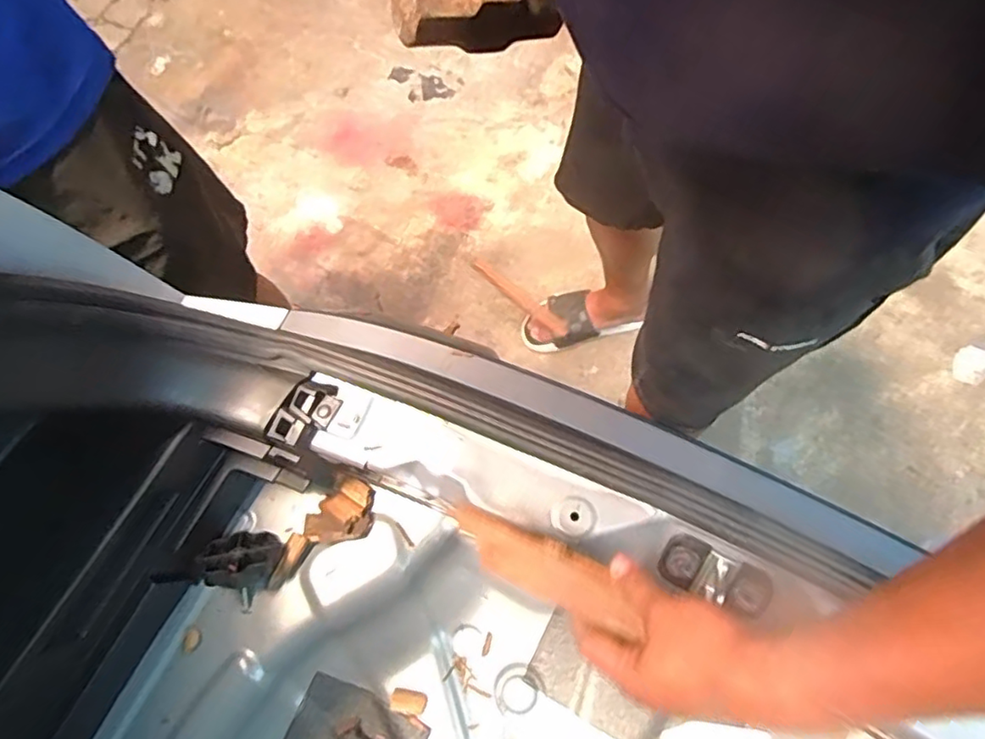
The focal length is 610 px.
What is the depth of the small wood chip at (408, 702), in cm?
70.3
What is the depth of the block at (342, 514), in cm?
70.3
